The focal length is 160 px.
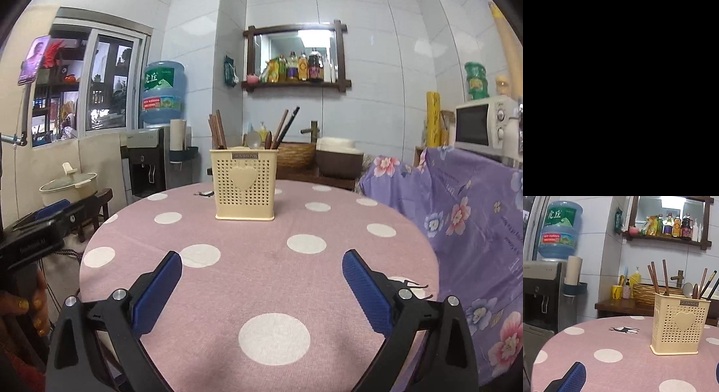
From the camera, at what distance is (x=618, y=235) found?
125.5 centimetres

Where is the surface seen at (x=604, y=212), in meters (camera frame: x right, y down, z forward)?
(-0.136, -0.589, 1.072)

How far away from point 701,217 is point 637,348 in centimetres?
138.3

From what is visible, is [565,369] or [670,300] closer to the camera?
[565,369]

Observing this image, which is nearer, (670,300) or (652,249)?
(670,300)

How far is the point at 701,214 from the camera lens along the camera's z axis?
1260 mm

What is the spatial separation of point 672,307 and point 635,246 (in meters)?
1.159

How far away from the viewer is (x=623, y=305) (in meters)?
1.060

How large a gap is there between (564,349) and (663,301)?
0.910ft

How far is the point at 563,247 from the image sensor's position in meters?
0.968

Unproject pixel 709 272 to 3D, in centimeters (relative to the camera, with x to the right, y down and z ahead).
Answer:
(76.5, -20.9, 127.7)

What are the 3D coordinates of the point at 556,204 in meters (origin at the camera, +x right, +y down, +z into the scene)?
(-0.446, -0.593, 0.895)

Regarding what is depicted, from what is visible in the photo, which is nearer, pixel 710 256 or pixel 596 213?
pixel 596 213

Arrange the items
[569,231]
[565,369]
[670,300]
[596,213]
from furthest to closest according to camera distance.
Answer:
[596,213], [569,231], [670,300], [565,369]

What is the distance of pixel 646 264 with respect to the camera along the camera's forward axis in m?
1.421

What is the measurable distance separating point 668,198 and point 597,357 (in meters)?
1.511

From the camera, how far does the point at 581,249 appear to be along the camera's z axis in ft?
3.733

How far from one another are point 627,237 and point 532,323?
104.9cm

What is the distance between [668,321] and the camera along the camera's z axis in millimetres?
380

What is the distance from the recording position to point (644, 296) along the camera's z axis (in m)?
1.036

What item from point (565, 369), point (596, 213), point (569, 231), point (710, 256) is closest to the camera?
point (565, 369)

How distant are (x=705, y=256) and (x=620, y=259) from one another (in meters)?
0.767

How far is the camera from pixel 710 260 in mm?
1265
